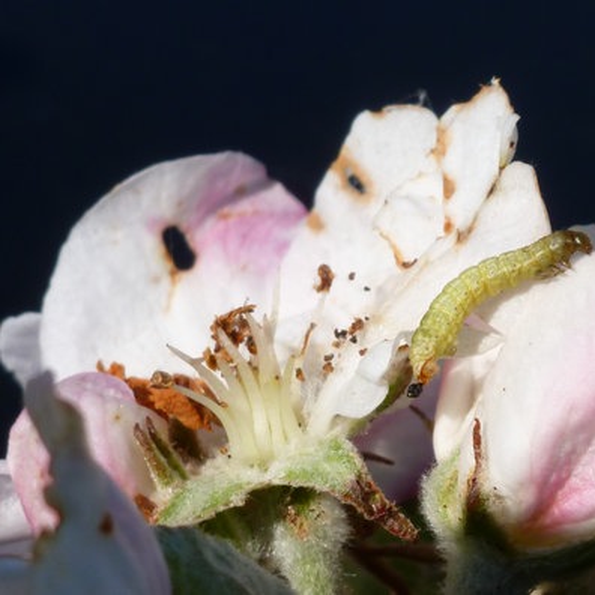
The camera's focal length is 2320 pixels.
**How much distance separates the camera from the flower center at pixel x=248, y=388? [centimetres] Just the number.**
11.9

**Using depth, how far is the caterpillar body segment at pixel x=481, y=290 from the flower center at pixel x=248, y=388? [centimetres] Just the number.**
1.5

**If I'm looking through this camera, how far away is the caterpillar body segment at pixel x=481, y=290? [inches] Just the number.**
4.4

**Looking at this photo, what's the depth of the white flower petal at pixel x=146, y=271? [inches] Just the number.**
5.2

